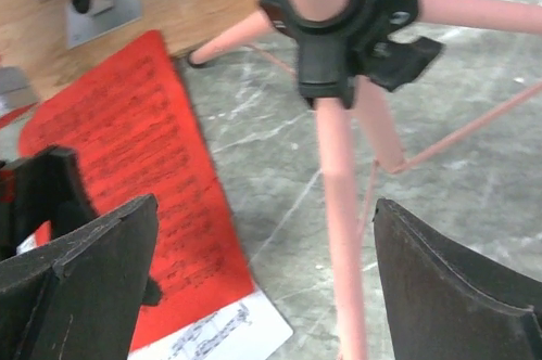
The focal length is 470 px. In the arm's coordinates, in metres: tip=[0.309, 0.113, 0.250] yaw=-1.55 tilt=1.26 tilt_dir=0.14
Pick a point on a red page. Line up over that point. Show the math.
Red page: at (121, 117)
Going straight down, the gripper lands at: (323, 243)
Gap right in the picture ≈ -0.262 m
Gap up in the picture ≈ 0.173 m
Picture right, in the arm's axes = (cos(yaw), sin(yaw)) = (cos(-1.55), sin(-1.55)) = (0.021, -1.000)
Picture up, in the arm's axes = (-sin(yaw), cos(yaw)) = (1.000, 0.021)
Move = gap right × picture right + gap up × picture up = -0.262 × (0.021, -1.000) + 0.173 × (1.000, 0.021) = (0.167, 0.266) m
Target = tip + move = (0.309, 0.113) + (0.167, 0.266) = (0.476, 0.379) m
Length of the move = √(0.167² + 0.266²) = 0.314 m
Lined up before the move (within 0.02 m)? 0.314 ≥ 0.02, so no
